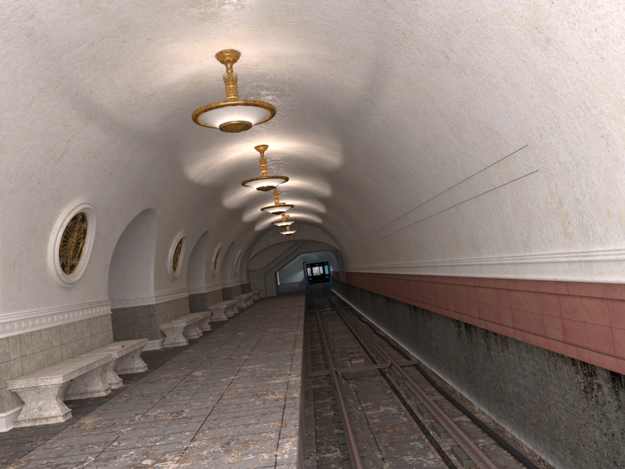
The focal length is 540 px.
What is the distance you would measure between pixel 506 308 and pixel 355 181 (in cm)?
680

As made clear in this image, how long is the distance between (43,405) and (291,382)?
2748 mm

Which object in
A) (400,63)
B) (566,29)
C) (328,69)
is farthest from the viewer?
(328,69)

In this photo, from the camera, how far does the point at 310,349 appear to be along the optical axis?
1603cm

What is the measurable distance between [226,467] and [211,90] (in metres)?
5.31

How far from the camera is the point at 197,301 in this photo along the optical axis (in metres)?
17.8

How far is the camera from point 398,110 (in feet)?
22.6

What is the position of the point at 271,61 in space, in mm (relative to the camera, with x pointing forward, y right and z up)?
(6806, -518, 2176)

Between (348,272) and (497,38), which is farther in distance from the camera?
(348,272)

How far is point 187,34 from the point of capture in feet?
19.1

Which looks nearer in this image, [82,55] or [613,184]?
[613,184]

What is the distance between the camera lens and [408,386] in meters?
9.57

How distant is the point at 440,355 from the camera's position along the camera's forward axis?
1021 centimetres

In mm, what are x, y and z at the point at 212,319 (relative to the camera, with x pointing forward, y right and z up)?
(17827, -3307, -2784)

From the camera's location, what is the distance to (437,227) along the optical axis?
865 cm

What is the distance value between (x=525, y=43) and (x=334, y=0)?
1.92 metres

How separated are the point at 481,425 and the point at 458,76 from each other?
4.54 metres

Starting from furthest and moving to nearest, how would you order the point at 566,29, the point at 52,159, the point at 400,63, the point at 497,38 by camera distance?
the point at 52,159, the point at 400,63, the point at 497,38, the point at 566,29

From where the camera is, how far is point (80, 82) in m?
5.66

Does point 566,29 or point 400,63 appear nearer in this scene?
point 566,29

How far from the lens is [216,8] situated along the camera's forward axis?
17.7 feet

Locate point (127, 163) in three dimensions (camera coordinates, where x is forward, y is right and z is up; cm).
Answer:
(819, -279, 108)

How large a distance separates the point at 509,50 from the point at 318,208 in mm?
17308
